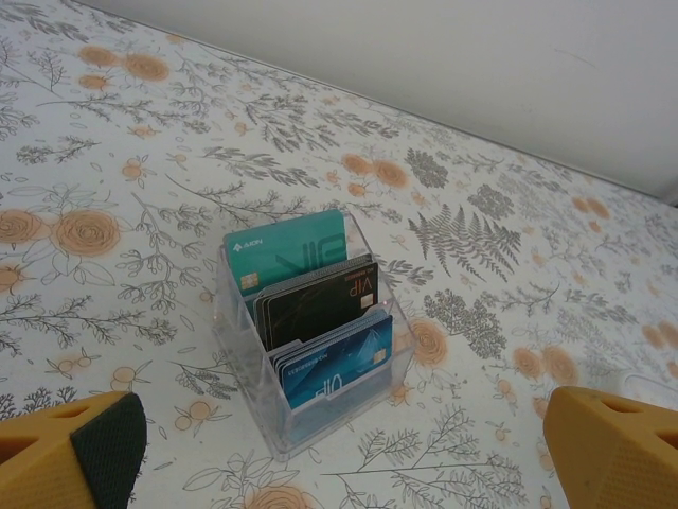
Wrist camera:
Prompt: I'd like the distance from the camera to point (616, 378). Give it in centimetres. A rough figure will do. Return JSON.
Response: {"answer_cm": 39}

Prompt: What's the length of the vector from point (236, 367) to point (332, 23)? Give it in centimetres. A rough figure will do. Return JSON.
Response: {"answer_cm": 44}

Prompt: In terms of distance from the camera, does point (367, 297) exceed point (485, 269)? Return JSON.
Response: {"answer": false}

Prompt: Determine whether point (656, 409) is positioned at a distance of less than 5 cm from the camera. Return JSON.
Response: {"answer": false}

